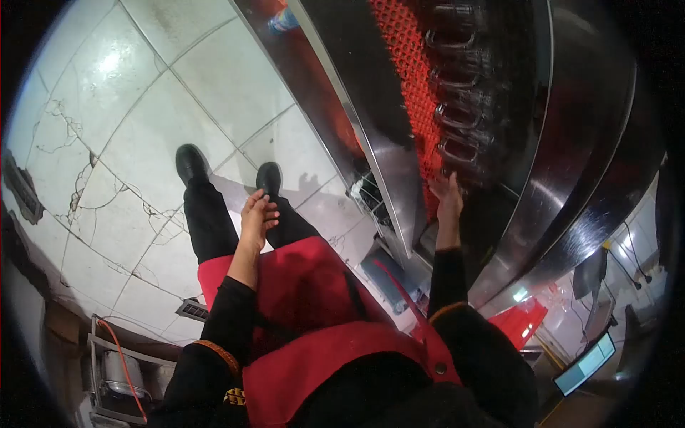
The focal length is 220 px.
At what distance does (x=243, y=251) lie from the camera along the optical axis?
37.9 cm

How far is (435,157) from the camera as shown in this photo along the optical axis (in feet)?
1.727

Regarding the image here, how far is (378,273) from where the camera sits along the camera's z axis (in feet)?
5.709

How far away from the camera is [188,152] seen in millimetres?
576

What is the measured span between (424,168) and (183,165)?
2.417 ft

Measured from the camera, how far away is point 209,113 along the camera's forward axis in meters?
0.575

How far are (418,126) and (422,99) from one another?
63mm

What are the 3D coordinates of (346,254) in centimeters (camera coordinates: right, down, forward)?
(5.9, 25.9, 145.2)

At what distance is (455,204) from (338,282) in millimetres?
314

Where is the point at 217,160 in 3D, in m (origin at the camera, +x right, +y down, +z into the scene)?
(-0.428, -0.193, 0.679)

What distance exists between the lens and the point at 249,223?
39.4 cm

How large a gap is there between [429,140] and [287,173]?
580mm

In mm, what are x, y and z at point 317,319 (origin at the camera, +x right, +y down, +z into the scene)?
(-45, 228, 442)

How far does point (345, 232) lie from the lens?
1329 millimetres

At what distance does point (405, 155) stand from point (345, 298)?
345mm

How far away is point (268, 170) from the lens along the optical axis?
0.807m

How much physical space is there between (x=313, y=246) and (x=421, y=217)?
0.386 meters

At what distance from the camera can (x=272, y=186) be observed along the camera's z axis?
840 millimetres
